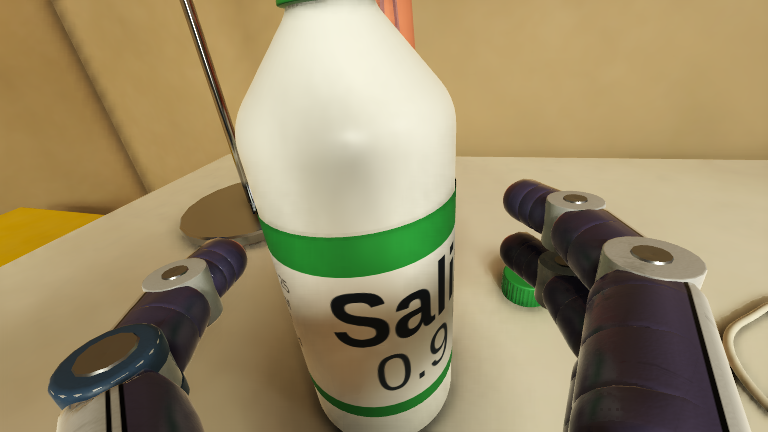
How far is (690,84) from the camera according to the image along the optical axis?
1.378 ft

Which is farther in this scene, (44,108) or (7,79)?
(44,108)

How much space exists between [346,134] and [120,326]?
75 mm

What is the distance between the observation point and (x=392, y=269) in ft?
0.313

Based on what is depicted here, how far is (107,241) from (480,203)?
0.391m

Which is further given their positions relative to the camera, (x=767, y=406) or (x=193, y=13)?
(x=193, y=13)

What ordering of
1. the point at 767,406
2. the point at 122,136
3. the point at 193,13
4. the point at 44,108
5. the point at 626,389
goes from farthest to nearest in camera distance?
the point at 122,136
the point at 44,108
the point at 193,13
the point at 767,406
the point at 626,389

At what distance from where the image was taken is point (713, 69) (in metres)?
0.406

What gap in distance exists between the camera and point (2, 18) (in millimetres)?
575

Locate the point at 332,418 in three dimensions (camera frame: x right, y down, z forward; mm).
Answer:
(-24, 94, 148)

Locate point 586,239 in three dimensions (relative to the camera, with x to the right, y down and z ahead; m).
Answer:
(0.052, 0.006, 0.082)

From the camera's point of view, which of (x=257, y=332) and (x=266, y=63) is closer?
(x=266, y=63)

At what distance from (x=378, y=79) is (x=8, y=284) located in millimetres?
398

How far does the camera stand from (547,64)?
45.4cm

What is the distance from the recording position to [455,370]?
17.3cm

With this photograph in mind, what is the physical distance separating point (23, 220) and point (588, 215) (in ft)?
2.563

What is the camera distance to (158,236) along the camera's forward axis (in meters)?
0.332

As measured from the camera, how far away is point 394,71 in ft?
0.267

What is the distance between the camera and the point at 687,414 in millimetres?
38

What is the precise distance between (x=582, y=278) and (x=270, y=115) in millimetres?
89

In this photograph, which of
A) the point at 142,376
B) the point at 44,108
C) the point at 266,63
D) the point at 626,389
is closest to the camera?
the point at 626,389

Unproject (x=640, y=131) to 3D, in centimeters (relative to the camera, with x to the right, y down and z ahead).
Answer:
(37.2, -12.3, 46.2)

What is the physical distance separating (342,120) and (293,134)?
0.041 feet
